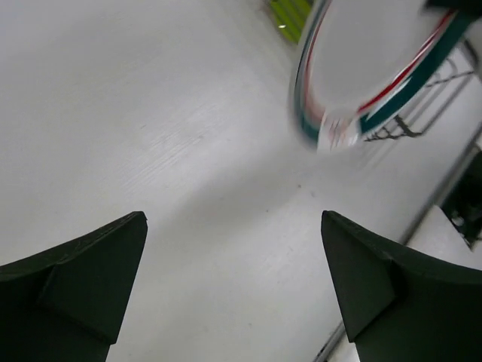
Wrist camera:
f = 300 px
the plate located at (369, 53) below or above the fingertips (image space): Above
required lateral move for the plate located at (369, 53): Right
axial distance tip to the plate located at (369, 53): 150 mm
